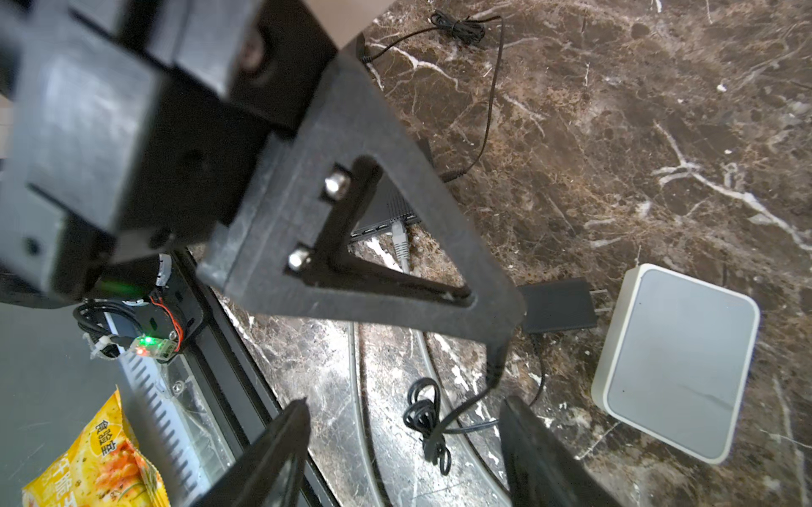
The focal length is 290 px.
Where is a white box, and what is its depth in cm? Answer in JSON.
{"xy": [683, 328], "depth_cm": 19.1}
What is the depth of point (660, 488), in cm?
19.2
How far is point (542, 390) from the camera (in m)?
0.22
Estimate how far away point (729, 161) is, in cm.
22.7
